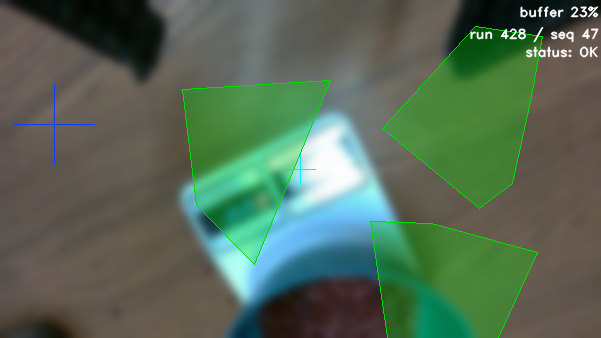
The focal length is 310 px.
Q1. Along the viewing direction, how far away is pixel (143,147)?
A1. 0.255 m

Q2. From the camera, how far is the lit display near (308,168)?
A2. 0.240 m

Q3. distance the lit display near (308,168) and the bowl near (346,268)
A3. 0.089 m

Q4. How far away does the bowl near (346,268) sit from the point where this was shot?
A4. 0.174 m

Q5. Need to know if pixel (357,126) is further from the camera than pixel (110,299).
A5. no

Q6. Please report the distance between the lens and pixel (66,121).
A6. 0.250 m

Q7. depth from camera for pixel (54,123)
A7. 0.250 m

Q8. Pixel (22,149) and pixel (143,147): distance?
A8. 0.105 m

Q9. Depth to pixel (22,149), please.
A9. 0.257 m

